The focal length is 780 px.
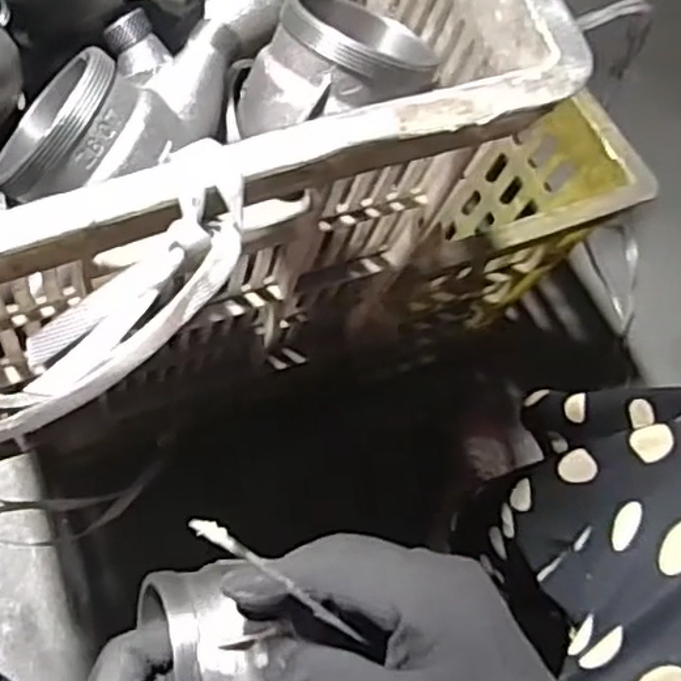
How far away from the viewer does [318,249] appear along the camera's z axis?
40.7cm

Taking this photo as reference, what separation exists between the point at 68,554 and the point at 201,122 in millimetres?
536

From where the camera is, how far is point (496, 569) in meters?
0.693

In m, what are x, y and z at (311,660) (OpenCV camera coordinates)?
(-0.015, 0.123, 0.313)

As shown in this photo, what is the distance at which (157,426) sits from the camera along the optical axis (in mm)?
695

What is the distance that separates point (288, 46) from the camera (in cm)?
36.7

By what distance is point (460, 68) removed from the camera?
38.9cm

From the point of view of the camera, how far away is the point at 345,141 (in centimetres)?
29.6

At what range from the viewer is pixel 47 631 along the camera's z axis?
71.8cm

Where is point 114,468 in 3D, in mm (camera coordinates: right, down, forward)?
(-234, 129, 769)

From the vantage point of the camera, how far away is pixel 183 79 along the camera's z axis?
366 millimetres

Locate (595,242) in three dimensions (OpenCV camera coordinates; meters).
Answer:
(0.289, -0.122, 1.042)

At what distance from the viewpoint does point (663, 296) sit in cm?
104.2
